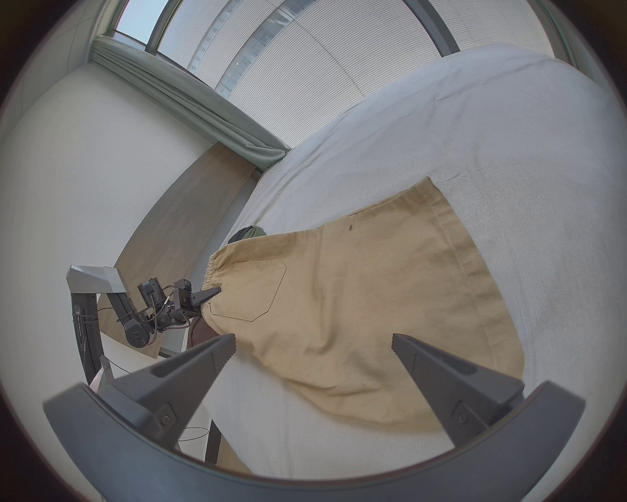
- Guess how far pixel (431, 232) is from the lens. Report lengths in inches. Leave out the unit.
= 6.6
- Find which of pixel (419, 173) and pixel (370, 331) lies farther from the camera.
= pixel (419, 173)
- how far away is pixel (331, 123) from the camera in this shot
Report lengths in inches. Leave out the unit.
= 31.3
